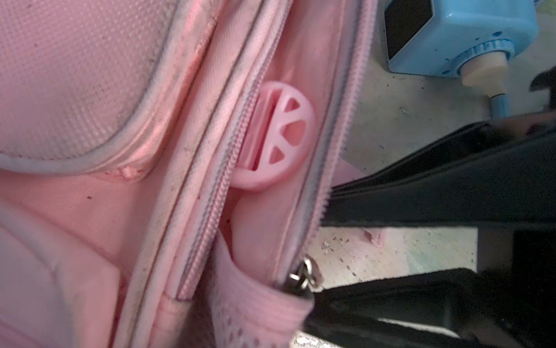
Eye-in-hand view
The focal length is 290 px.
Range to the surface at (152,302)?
8.1 centimetres
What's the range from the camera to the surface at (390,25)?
24.7 centimetres
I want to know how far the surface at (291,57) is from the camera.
9.2 centimetres
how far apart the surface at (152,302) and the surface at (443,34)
22.9 centimetres
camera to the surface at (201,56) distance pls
9.2 centimetres
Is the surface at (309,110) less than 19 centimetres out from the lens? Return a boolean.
True
